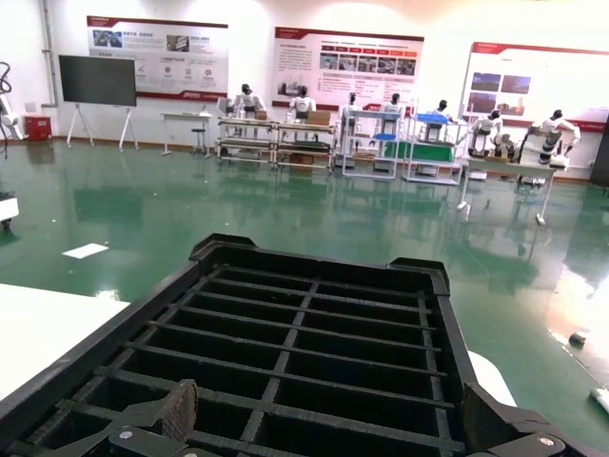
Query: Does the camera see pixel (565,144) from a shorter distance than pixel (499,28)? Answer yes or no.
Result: yes
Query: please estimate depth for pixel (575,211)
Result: 5.07 metres
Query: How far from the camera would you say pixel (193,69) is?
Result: 6.32 metres
